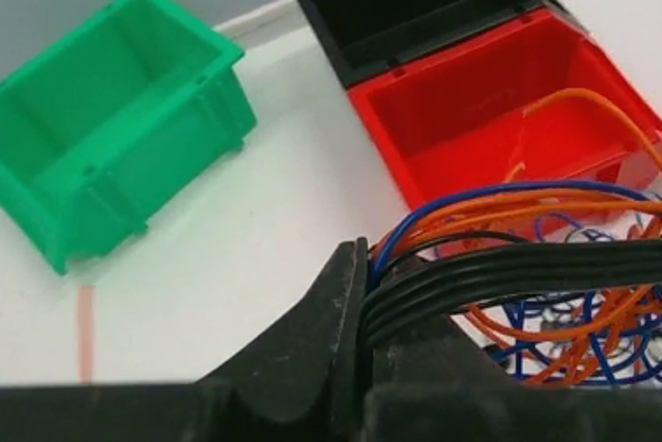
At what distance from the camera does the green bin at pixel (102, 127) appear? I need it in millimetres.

530

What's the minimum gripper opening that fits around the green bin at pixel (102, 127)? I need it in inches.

7.2

